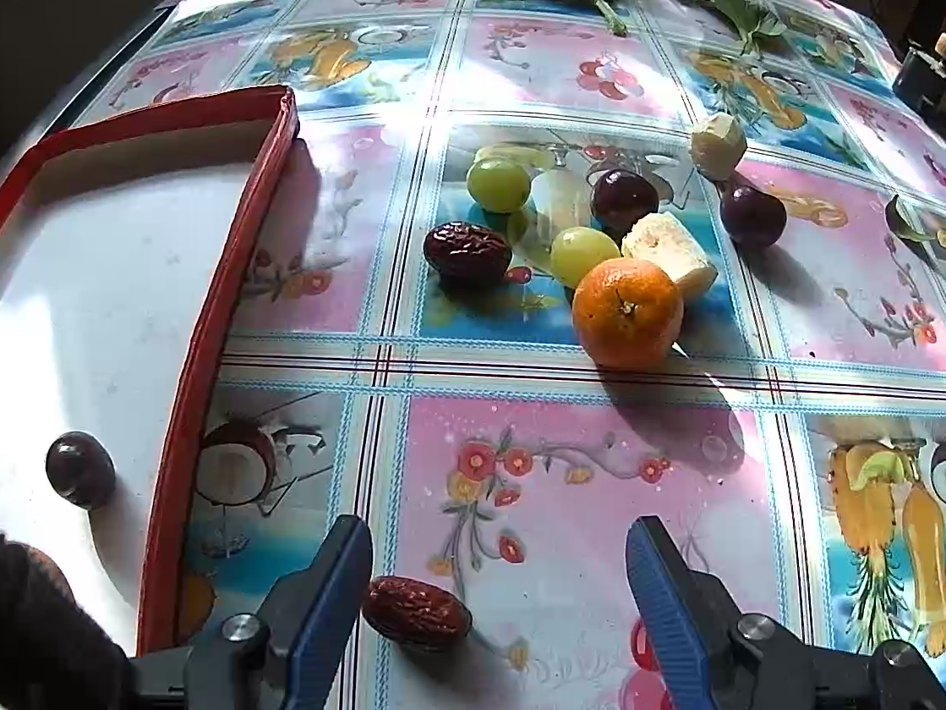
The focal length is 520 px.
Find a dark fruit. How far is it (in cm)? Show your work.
Location: (469, 254)
Endpoints: (424, 254), (511, 254)
Apparent size = 511 - 424 = 87 px
Actual size: about 3.1 cm
Distance from the camera = focal length * actual size / apparent size = 520 * 3.1 / 87 = 18.5 cm
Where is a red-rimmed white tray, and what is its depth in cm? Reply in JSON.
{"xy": [89, 292], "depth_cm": 18.3}
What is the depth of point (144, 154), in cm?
21.9
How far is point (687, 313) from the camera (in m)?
0.192
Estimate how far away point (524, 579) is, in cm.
14.6
